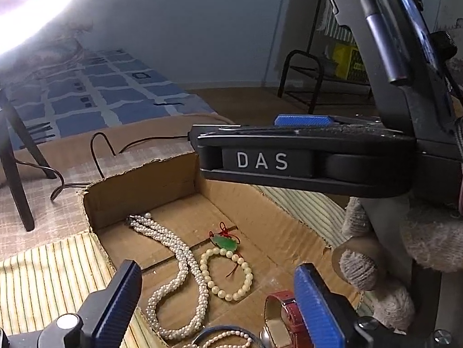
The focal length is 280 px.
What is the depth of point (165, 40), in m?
1.51
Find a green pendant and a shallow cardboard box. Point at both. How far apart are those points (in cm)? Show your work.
Green pendant: pixel (225, 243), depth ~ 31.5 cm
Shallow cardboard box: pixel (187, 204), depth ~ 36.5 cm
Difference across the image ~ 6.4 cm
Depth difference = 36.5 - 31.5 = 5.0 cm
Distance = sqrt(difference across the image**2 + depth difference**2) = sqrt(6.4**2 + 5.0**2) = 8.1 cm
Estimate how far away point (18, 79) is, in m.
0.79
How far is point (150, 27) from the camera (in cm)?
140.4
